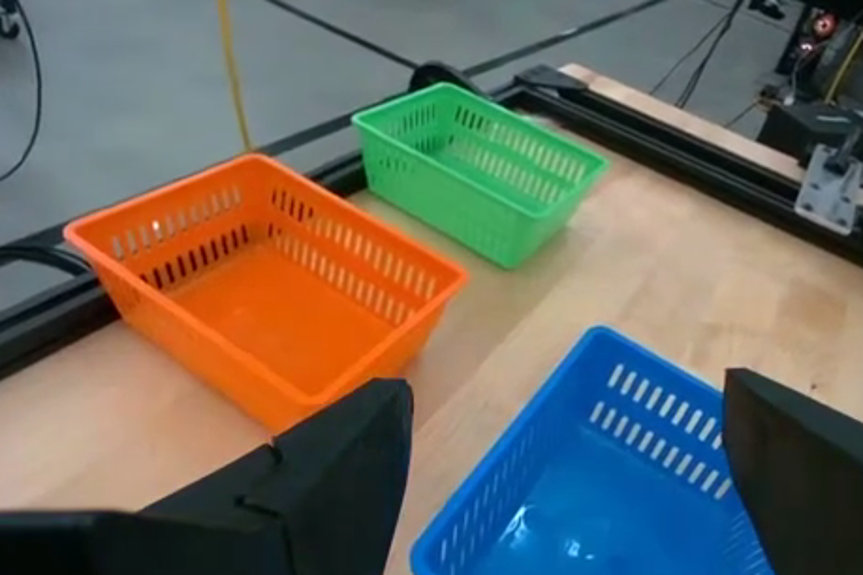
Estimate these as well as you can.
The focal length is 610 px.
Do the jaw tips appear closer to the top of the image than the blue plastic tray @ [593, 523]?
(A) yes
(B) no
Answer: A
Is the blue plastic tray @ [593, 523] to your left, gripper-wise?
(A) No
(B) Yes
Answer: A
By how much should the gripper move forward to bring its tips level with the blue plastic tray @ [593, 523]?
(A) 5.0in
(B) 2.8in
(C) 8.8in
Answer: A
